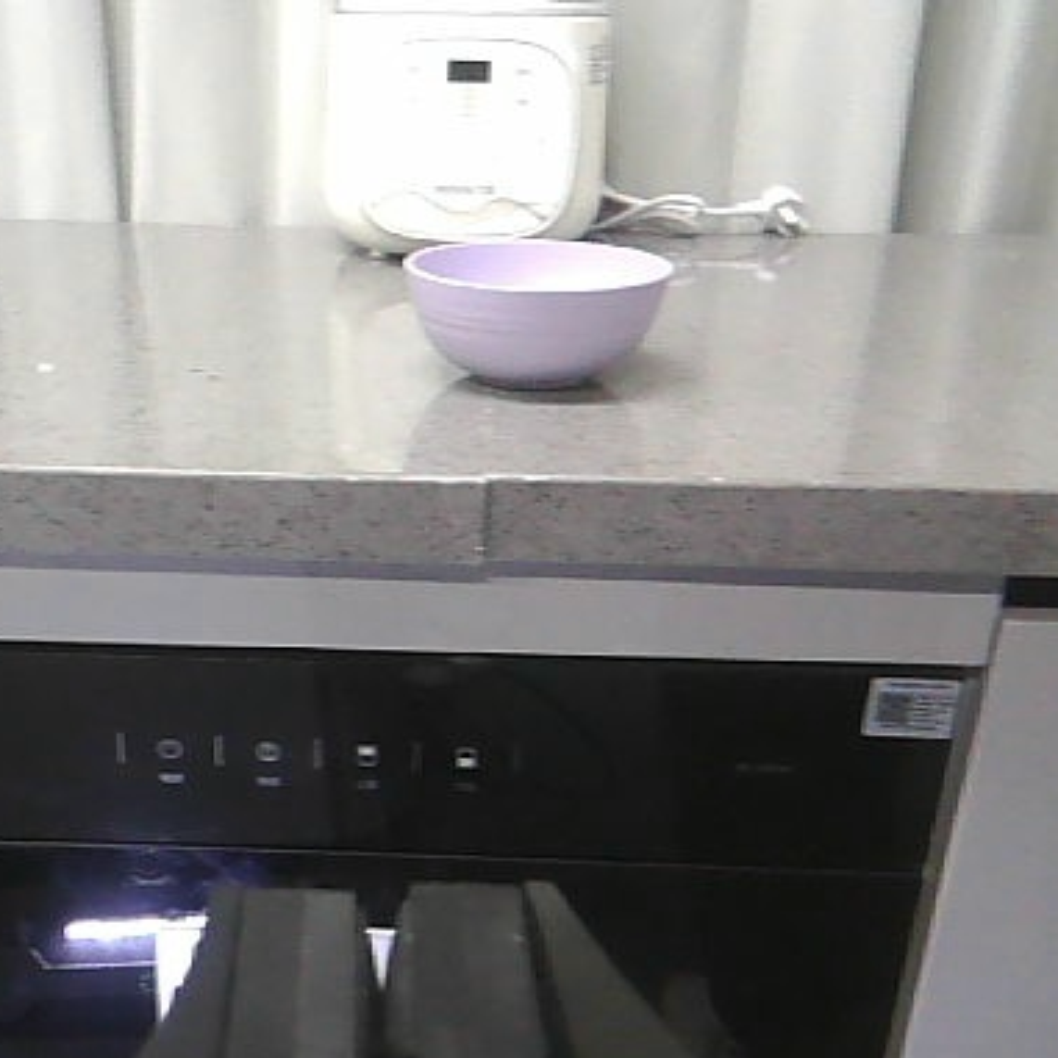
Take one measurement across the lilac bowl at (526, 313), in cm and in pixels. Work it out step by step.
True span ≈ 11.7 cm
Edge pixels: (417, 313), (656, 313)
Span in the image = 656 - 417 = 239 px
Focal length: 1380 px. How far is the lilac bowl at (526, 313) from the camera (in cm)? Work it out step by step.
Depth = focal length × true span / span in the image = 1380 × 11.7 / 239 = 67.6 cm
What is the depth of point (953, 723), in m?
0.626
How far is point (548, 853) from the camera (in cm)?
67.1
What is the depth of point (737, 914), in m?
0.677
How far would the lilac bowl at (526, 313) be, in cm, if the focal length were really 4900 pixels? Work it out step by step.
Depth = focal length × true span / span in the image = 4900 × 11.7 / 239 = 239.9 cm
